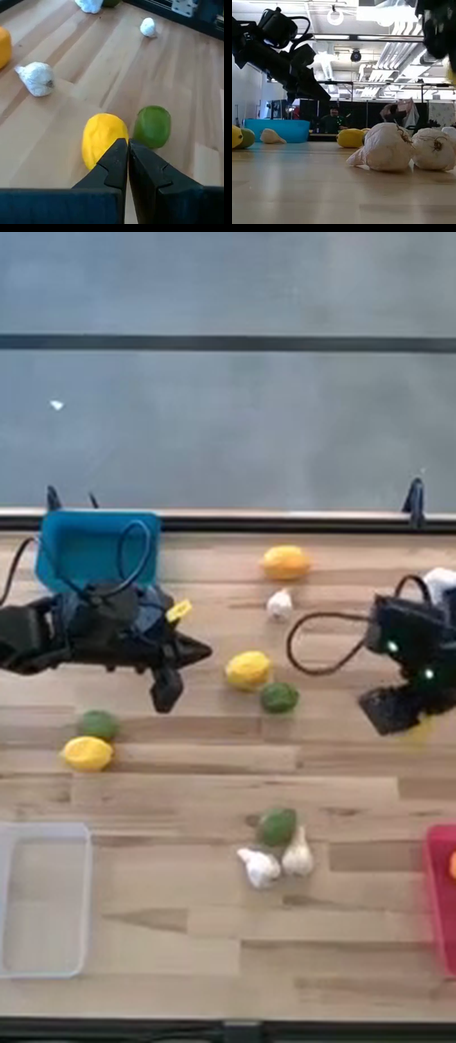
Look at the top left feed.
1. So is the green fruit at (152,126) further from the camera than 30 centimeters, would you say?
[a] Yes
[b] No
b
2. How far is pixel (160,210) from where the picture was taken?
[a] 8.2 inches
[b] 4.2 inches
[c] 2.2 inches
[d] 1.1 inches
c
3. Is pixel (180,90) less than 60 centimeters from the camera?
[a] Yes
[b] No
a
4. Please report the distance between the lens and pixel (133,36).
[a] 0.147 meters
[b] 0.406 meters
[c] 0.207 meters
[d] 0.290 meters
b
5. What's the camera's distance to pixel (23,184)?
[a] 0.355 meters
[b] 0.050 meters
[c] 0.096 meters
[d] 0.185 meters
d
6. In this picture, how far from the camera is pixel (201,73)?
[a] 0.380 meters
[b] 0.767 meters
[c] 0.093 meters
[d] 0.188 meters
a
